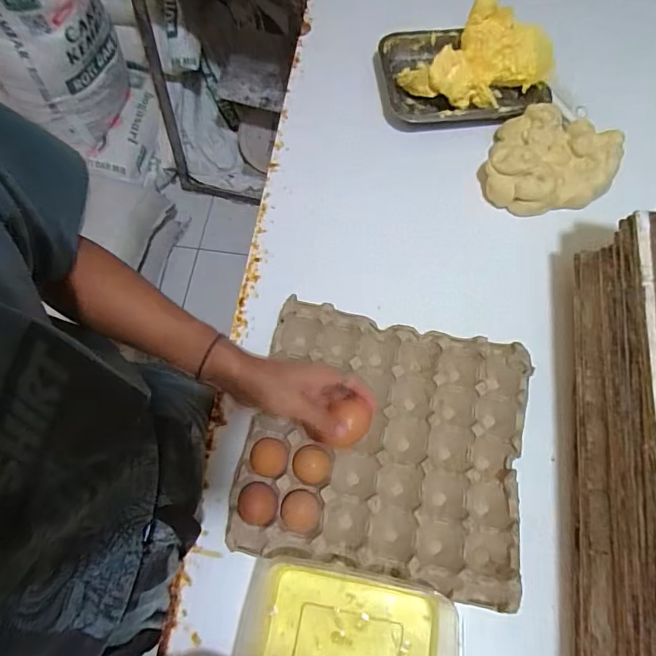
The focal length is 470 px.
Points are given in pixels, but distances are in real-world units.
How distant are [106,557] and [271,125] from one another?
1578 millimetres

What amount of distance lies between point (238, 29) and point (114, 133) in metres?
0.565

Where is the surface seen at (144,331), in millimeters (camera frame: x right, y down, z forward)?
(-168, 3, 426)

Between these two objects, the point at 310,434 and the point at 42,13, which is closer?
the point at 310,434

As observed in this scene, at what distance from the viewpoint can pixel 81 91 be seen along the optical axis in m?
1.342

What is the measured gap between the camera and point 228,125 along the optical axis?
1.728 meters

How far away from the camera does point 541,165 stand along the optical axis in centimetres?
65.9

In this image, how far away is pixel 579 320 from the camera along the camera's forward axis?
586 millimetres

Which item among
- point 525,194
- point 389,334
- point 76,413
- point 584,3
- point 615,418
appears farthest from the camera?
point 584,3

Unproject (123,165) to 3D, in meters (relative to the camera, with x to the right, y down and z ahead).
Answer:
(-0.667, -0.531, 1.522)

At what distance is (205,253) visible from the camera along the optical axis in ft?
5.158

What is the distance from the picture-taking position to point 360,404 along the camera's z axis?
0.451 metres

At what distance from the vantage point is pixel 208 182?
167.2 cm

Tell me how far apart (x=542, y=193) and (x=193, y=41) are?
122.3 centimetres

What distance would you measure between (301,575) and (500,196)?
0.571 m

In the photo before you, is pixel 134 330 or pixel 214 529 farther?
pixel 214 529

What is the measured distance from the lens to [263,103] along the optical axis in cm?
140.7

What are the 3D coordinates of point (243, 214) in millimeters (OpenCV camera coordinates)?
(-297, -401, 1645)

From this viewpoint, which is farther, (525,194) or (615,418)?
(525,194)

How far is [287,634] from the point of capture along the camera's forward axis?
19.46 inches

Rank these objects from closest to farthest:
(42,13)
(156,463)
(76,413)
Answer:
(76,413), (156,463), (42,13)

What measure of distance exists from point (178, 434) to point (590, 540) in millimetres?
446

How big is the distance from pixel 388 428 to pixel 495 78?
1.986ft
